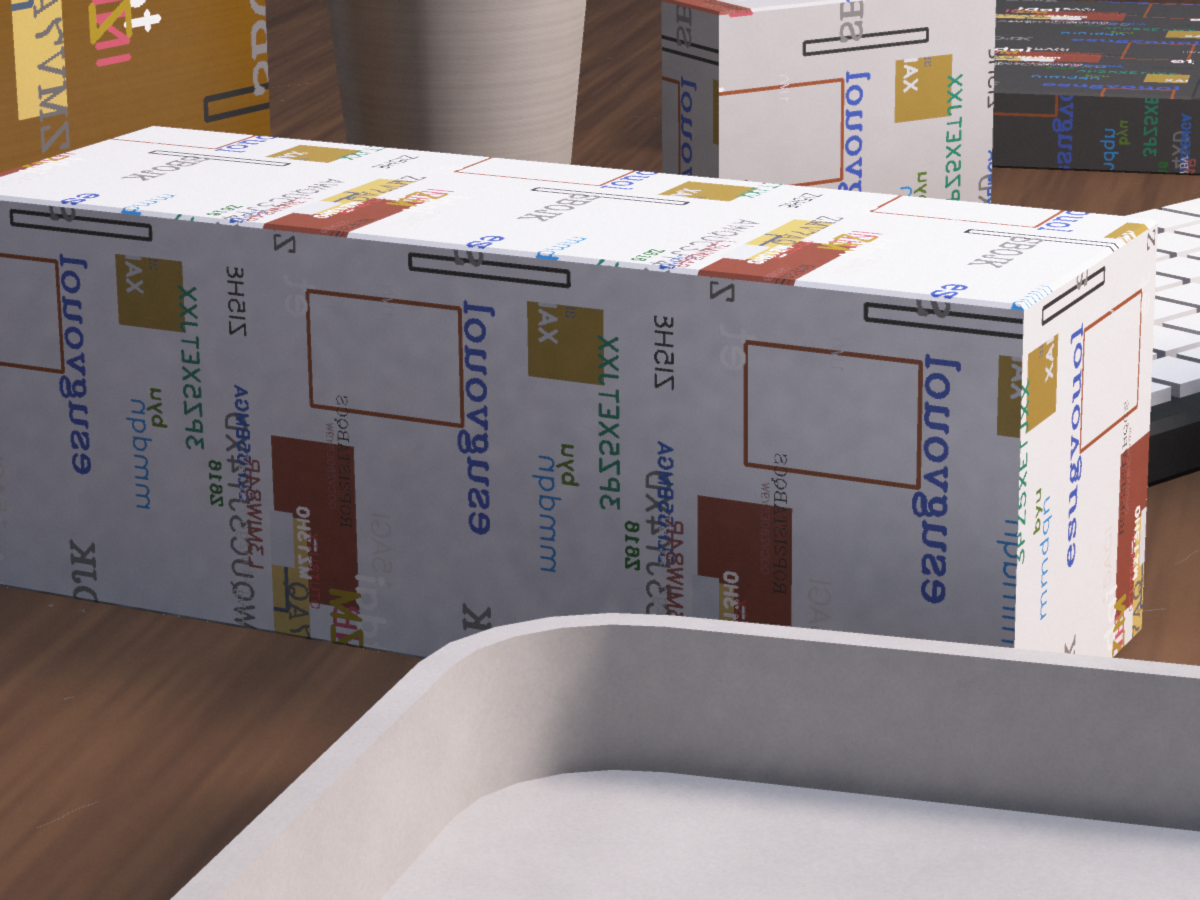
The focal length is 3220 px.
Input: What's the camera's distance to the box at [832, 94]? I need it in metres.
Output: roughly 0.834 m
Input: Which one is more distant from the lens: the spot at pixel [950, 463] or the spot at pixel [1182, 0]?
Output: the spot at pixel [1182, 0]
Input: Which one is deeper in the image, the spot at pixel [443, 896] or the spot at pixel [31, 464]?
Output: the spot at pixel [31, 464]
